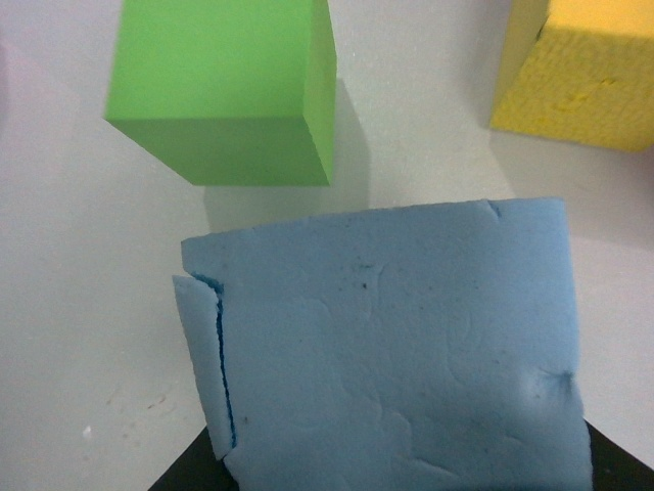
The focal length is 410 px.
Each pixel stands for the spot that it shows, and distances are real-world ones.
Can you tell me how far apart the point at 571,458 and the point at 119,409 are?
0.595 ft

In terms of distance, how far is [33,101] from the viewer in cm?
20.8

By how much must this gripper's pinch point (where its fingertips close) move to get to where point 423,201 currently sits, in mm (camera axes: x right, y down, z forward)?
(34, -44, 75)

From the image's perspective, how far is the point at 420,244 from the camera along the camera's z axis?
0.203 ft

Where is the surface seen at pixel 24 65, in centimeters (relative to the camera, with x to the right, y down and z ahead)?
(-15.9, -9.7, 21.2)

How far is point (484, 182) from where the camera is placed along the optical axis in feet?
0.571

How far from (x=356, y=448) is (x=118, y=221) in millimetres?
174

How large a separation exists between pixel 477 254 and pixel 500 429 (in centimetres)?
2.6

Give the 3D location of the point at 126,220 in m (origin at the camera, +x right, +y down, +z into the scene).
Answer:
(-0.095, -0.014, 0.192)

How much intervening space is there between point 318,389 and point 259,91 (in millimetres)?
92

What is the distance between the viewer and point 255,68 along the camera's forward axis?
121mm

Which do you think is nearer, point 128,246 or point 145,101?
point 145,101

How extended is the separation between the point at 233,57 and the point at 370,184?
80mm

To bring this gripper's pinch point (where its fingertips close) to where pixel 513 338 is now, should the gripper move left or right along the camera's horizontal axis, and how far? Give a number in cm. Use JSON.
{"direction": "right", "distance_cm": 1.9}

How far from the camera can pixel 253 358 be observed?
0.209 ft

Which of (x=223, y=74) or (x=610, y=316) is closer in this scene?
(x=223, y=74)

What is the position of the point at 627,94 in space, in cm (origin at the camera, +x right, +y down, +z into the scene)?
(9.9, -5.2, 13.3)

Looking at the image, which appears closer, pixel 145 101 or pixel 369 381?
pixel 369 381

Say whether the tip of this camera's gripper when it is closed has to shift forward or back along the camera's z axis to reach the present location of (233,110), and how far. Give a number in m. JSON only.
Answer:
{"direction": "forward", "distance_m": 0.020}

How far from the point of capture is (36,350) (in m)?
0.188

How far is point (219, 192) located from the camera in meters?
0.188

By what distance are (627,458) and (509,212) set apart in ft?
0.144

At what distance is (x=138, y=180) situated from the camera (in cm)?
19.4

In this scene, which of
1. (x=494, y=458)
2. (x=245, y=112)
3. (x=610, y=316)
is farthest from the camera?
(x=610, y=316)

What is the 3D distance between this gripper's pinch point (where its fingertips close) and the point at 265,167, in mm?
87

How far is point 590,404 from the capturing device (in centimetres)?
15.6

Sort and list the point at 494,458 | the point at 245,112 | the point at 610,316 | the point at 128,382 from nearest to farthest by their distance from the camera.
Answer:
the point at 494,458 < the point at 245,112 < the point at 610,316 < the point at 128,382
